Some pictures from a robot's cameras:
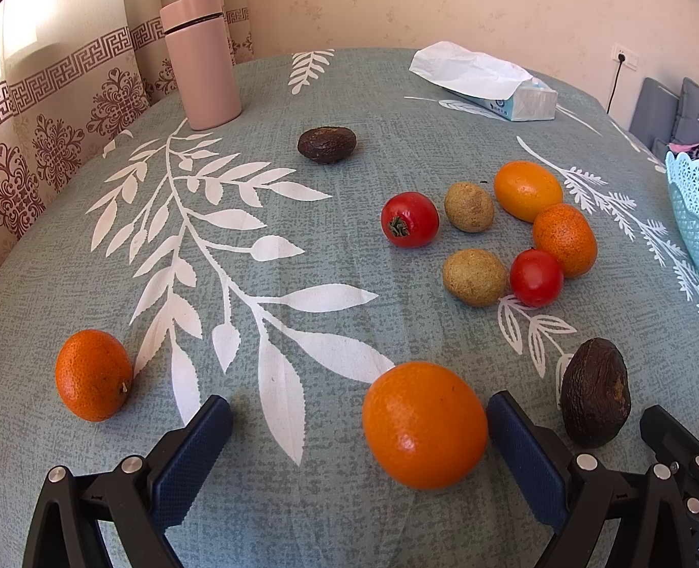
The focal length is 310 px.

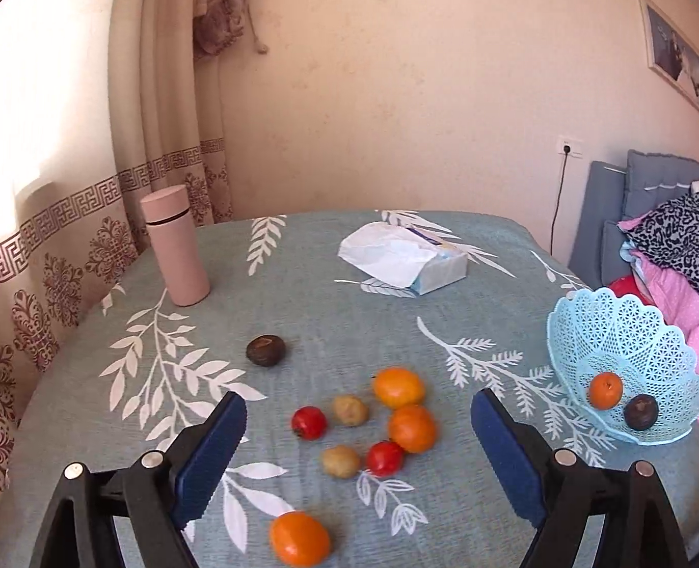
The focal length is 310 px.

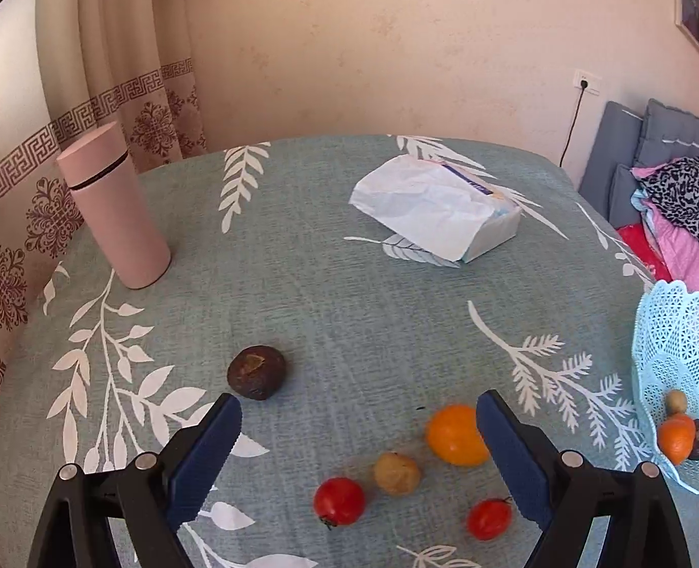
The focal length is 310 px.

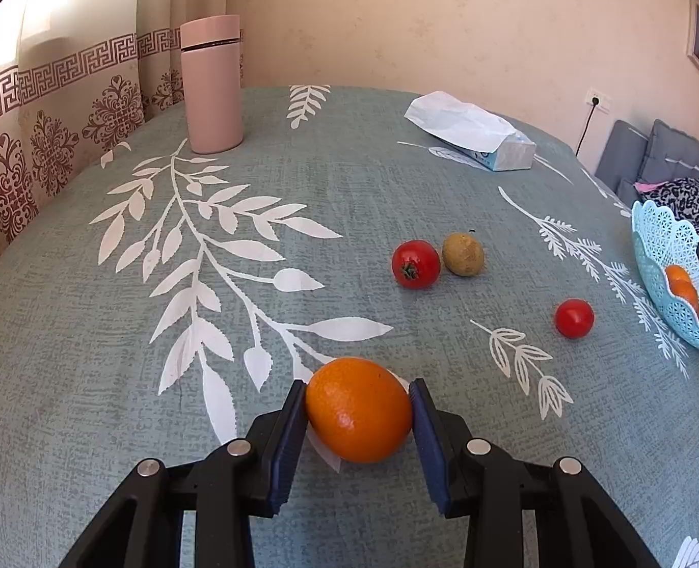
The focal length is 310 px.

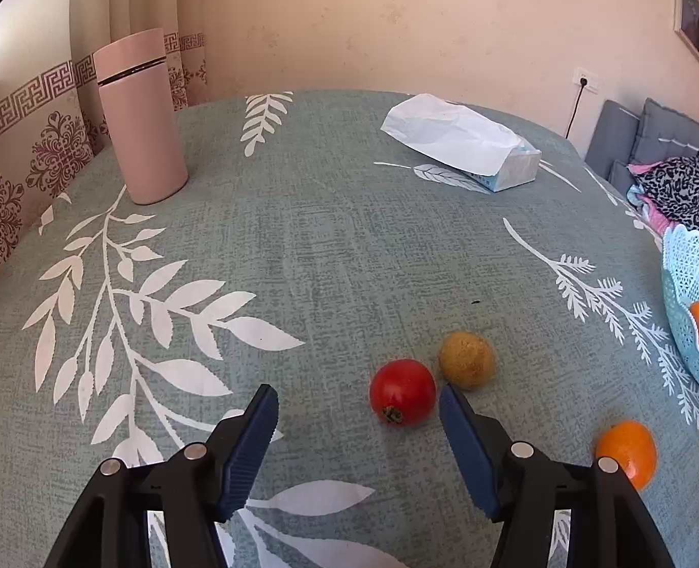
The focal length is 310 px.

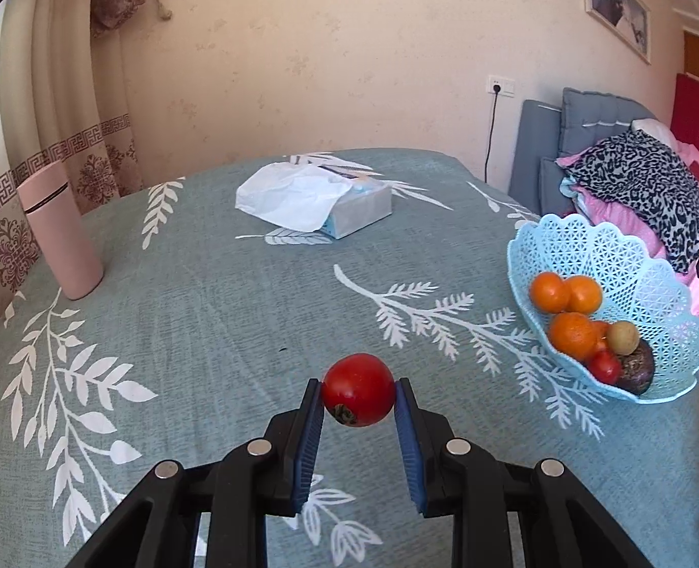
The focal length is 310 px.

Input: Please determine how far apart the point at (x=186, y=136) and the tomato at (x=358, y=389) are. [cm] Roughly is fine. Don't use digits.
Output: one hundred seventeen centimetres
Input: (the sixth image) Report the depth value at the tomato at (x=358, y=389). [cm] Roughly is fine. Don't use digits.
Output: eleven centimetres
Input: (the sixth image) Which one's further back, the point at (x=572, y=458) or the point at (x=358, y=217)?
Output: the point at (x=358, y=217)
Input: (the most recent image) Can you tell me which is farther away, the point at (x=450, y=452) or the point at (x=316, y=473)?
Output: the point at (x=316, y=473)
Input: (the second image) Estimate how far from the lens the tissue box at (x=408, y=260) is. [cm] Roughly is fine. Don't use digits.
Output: thirty-nine centimetres
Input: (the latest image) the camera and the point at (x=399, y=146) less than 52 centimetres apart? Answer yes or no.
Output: no
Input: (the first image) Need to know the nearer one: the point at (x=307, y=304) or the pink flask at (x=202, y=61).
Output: the point at (x=307, y=304)
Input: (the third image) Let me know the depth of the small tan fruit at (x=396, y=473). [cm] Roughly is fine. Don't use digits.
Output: fifteen centimetres
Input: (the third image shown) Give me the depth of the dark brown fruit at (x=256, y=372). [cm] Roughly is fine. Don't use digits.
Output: nineteen centimetres
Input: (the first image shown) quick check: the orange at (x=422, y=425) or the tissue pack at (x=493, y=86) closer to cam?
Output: the orange
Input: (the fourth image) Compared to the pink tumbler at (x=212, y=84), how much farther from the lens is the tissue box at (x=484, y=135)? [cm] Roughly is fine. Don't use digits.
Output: four centimetres
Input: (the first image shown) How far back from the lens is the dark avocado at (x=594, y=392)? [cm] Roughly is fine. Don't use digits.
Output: eight centimetres
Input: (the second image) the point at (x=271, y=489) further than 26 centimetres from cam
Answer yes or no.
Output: no
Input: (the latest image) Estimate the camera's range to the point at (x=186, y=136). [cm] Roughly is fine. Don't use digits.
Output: ninety-three centimetres
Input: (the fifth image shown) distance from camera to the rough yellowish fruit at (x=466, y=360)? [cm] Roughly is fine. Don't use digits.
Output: thirteen centimetres
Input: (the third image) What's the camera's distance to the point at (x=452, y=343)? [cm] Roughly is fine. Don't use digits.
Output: twenty-three centimetres
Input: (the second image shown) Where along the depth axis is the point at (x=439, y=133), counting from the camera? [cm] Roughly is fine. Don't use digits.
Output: one hundred thirteen centimetres
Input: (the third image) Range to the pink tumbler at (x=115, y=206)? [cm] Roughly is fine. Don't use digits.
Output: twenty-one centimetres
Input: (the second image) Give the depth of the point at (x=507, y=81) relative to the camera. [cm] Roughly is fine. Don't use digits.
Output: one hundred centimetres
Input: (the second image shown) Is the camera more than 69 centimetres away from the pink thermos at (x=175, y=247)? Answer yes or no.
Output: no
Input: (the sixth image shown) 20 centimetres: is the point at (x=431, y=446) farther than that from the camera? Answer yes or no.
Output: no
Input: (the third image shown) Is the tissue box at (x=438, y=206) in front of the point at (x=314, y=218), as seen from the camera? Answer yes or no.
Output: yes
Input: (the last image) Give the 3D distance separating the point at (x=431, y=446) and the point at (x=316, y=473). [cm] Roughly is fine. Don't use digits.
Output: eleven centimetres
